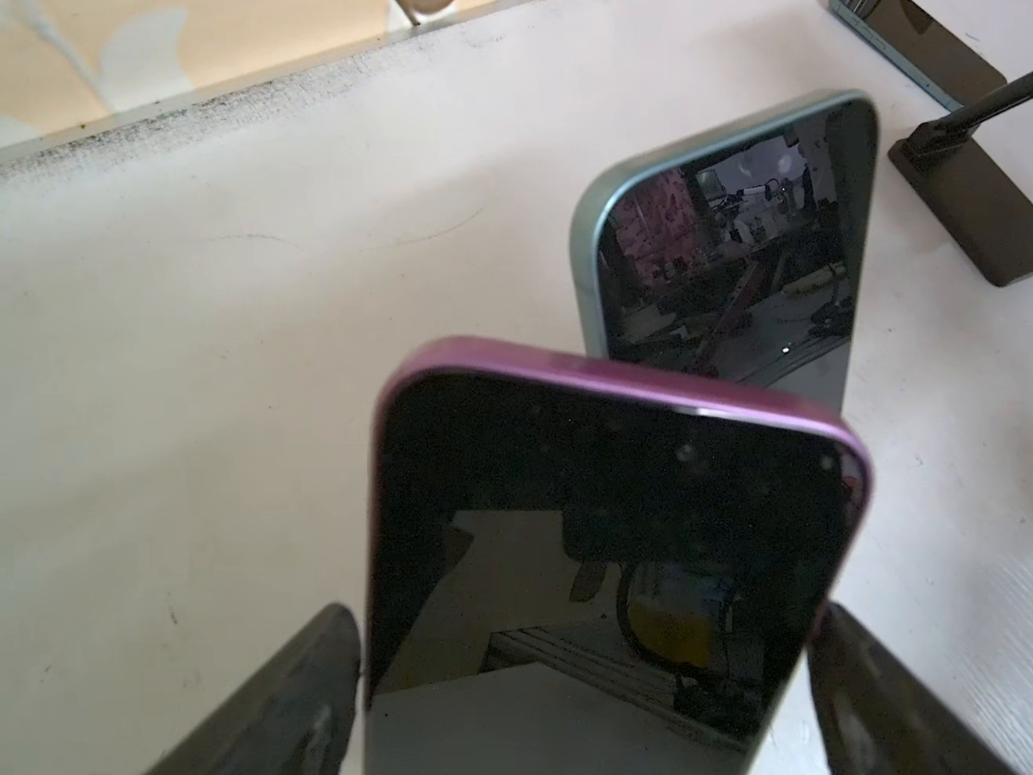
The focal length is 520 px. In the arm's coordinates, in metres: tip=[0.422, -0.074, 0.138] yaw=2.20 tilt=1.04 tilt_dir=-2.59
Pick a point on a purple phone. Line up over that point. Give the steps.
Purple phone: at (609, 558)
Spot straight below the gripper: (587, 628)
Error right in the picture ≈ 0.001 m
Error up in the picture ≈ 0.006 m
Picture right, in the arm's axes = (cos(yaw), sin(yaw)) = (cos(2.20), sin(2.20)) = (-0.589, 0.808)
Picture up, in the arm's axes = (-sin(yaw), cos(yaw)) = (-0.808, -0.589)
Move = error right · picture right + error up · picture up = 0.001 · (-0.589, 0.808) + 0.006 · (-0.808, -0.589) = (-0.005, -0.003) m
New position = tip + move = (0.422, -0.074) + (-0.005, -0.003) = (0.417, -0.077) m
Length of the move = √((-0.005)² + (-0.003)²) = 0.006 m
Lined up to begin with (within 0.02 m)? 0.006 < 0.02, so yes
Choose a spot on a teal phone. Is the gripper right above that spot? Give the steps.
Teal phone: at (731, 248)
Spot straight below the gripper: (587, 628)
Error right in the picture ≈ 0.022 m
Error up in the picture ≈ 0.054 m
Picture right, in the arm's axes = (cos(yaw), sin(yaw)) = (cos(2.20), sin(2.20)) = (-0.589, 0.808)
Picture up, in the arm's axes = (-sin(yaw), cos(yaw)) = (-0.808, -0.589)
Move = error right · picture right + error up · picture up = 0.022 · (-0.589, 0.808) + 0.054 · (-0.808, -0.589) = (-0.057, -0.014) m
New position = tip + move = (0.422, -0.074) + (-0.057, -0.014) = (0.365, -0.088) m
Length of the move = √((-0.057)² + (-0.014)²) = 0.059 m
Lined up (within 0.02 m)? 0.059 ≥ 0.02, so no
